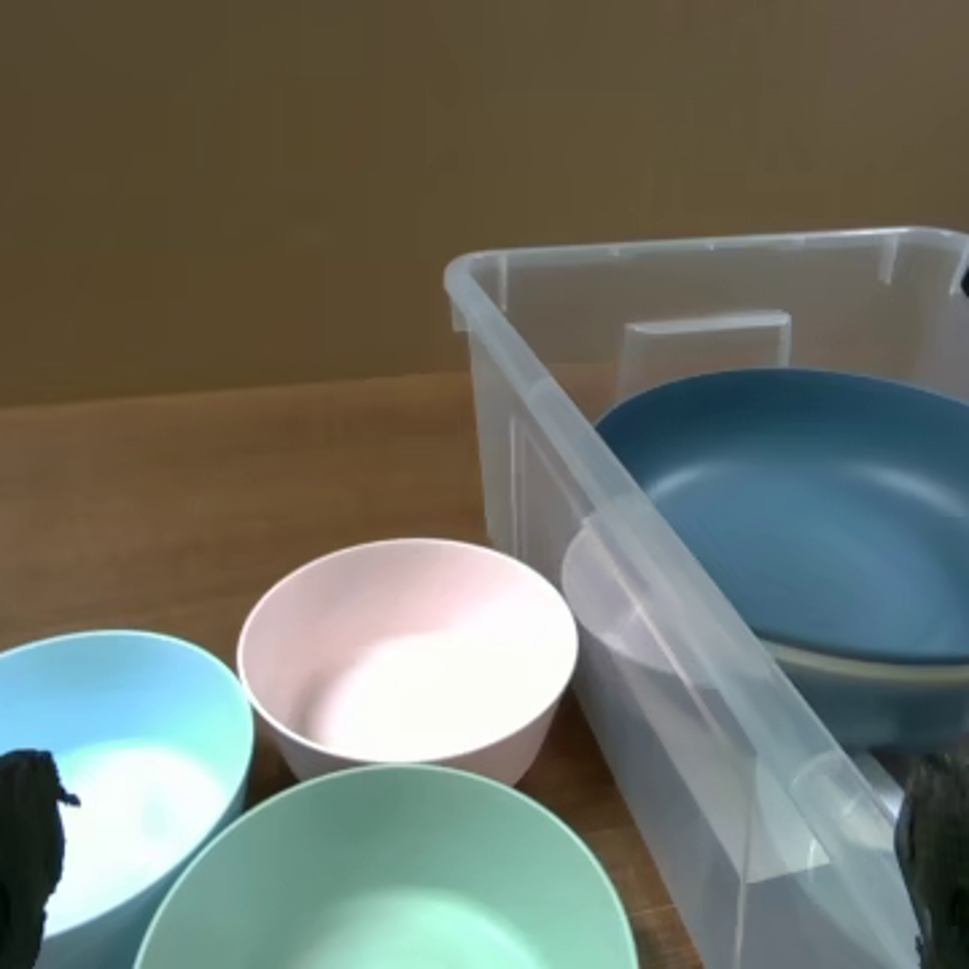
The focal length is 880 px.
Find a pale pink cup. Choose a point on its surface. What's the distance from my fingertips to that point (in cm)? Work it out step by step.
Where the fingertips would meet: at (479, 797), depth ≈ 9.5 cm
Pale pink cup: at (410, 644), depth ≈ 36.0 cm
Forward = object depth - fingertip depth = 36.0 - 9.5 = 26.5 cm
Right of the fingertips ≈ -3.1 cm
Down from the fingertips ≈ 3.1 cm
Straight-line distance = sqrt(forward^2 + right^2 + down^2) = sqrt(26.5^2 + (-3.1)^2 + 3.1^2) = 26.9 cm
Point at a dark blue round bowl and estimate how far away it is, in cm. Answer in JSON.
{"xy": [900, 534], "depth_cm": 39.3}
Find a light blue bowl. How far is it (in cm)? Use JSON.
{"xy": [122, 701], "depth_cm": 31.4}
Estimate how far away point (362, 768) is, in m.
0.252
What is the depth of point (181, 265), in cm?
55.2
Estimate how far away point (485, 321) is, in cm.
34.4
